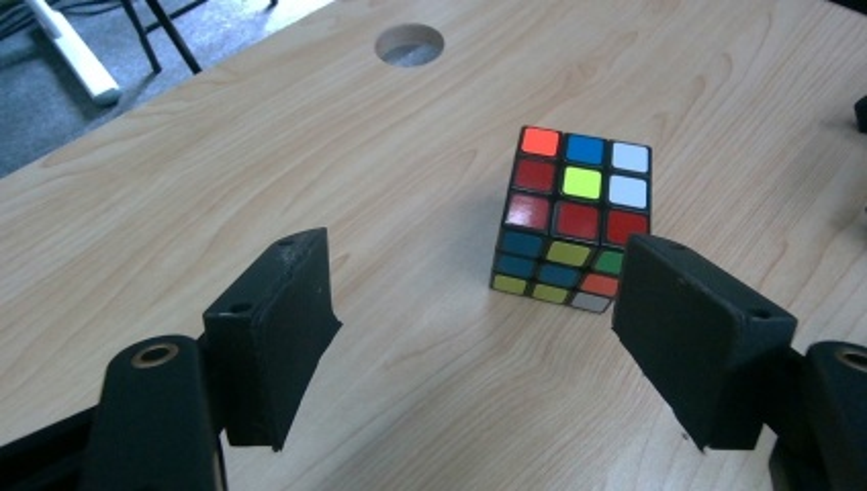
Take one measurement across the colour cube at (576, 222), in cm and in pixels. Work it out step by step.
Physical size ≈ 7.4 cm
Edge pixels: (560, 302), (593, 138)
Apparent size = sqrt((593 - 560)^2 + (302 - 138)^2) = 167 px
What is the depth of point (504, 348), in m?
0.20
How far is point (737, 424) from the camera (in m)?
0.07
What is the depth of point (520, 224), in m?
0.17
